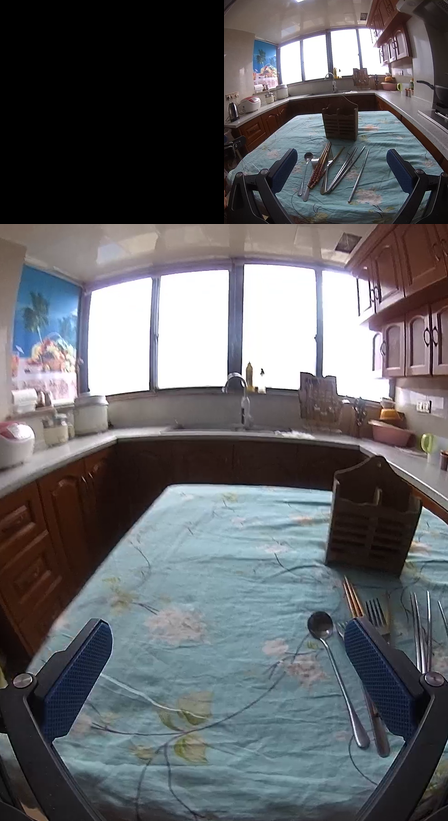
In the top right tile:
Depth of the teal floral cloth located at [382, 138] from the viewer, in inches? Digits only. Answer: 15.7
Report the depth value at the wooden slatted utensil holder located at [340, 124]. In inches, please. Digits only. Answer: 16.5
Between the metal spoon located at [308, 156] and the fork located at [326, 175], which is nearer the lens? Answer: fork
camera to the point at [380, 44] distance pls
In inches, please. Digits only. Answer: 55.3
